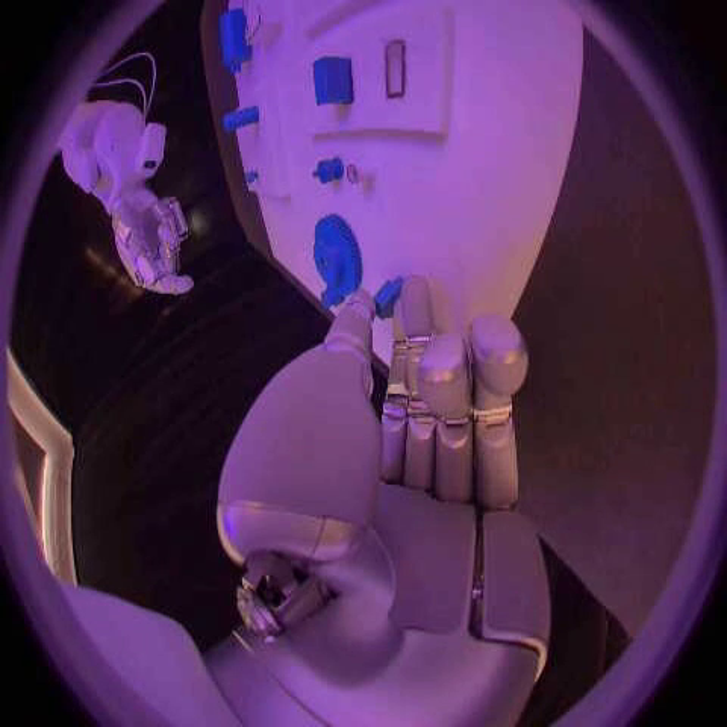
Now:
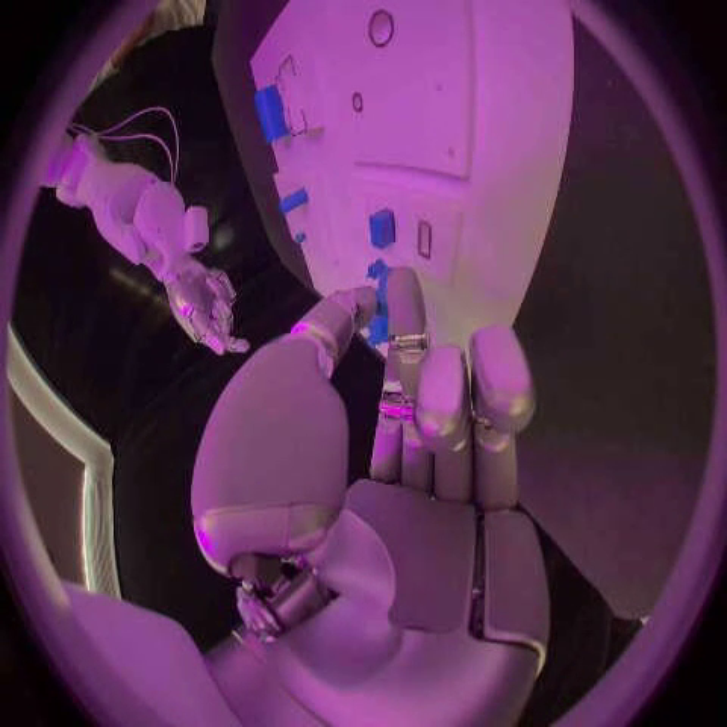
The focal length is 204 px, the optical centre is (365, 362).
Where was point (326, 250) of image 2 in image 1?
[277, 183]
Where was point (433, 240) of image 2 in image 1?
[409, 64]
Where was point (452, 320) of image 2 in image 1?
[444, 211]
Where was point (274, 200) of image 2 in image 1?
[236, 152]
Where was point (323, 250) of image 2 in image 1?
[274, 185]
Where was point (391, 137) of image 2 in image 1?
out of view
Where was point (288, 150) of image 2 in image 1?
[248, 74]
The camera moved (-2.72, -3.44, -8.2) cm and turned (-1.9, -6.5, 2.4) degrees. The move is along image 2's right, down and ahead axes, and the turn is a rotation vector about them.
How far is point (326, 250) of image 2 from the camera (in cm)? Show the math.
Same point in image 1: (277, 183)
Lens distortion: too large to triangulate
Estimated depth ≈ 26.6 cm
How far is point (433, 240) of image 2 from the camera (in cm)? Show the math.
Same point in image 1: (409, 64)
Lens distortion: too large to triangulate
Estimated depth ≈ 12.6 cm
